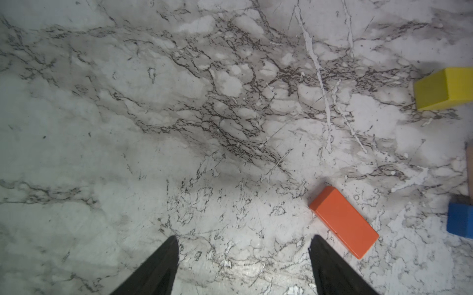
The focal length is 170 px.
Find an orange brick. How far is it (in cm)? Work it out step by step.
Position in the image: (344, 224)
Endpoints: (333, 232), (356, 210)
Apparent size = sqrt((356 - 333)^2 + (232 - 210)^2) = 32 px
Physical size ≈ 3.0 cm
Depth = focal length * physical size / apparent size = 170 * 3.0 / 32 = 15.9 cm
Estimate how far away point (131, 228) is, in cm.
16.3
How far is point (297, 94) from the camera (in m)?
0.179
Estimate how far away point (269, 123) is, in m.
0.176
